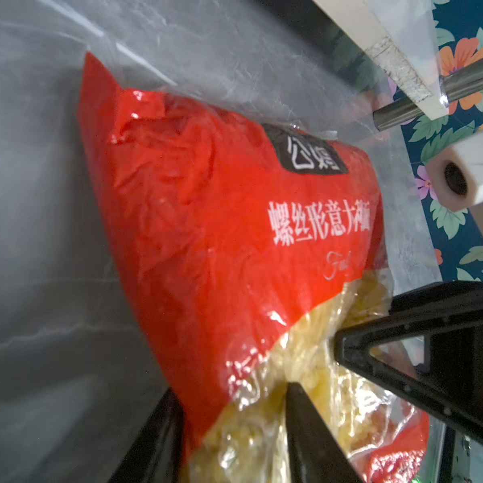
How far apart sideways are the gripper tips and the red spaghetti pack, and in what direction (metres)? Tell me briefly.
0.002m to the right, more or less.

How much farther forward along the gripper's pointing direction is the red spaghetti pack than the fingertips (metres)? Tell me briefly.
Estimated 0.021m.

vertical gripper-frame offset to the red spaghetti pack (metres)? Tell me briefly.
Around 0.059m up, I think.

